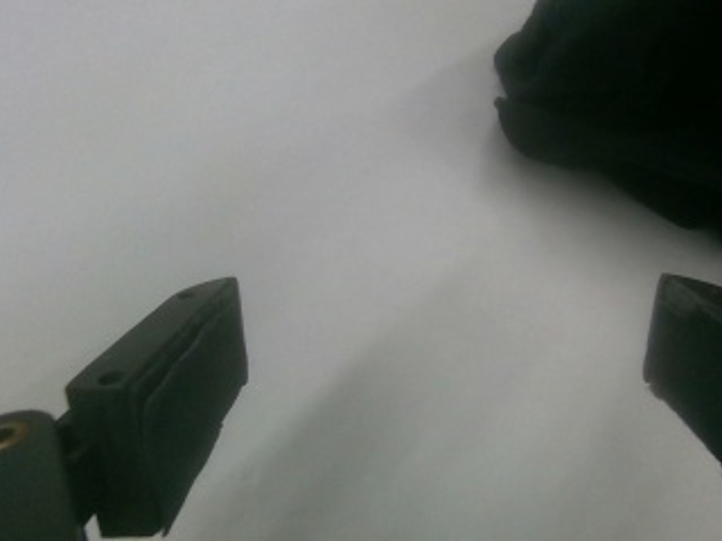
Give me the range from the camera to the spot at [197, 327]. Answer: 0.080m
For this image, determine the depth of the black cloth located at [709, 102]. Answer: 0.156m
How far does the spot at [700, 291] lie from the point of view of this shot? Answer: 0.080m
please estimate depth for the spot at [93, 418] Answer: 0.063m
distance from camera to the spot at [296, 188]? Answer: 0.183m
Is it the spot at [71, 192] or the spot at [179, 294] that's farther from the camera? Answer: The spot at [71, 192]
Depth estimate for the spot at [404, 219], please. Answer: 0.178m
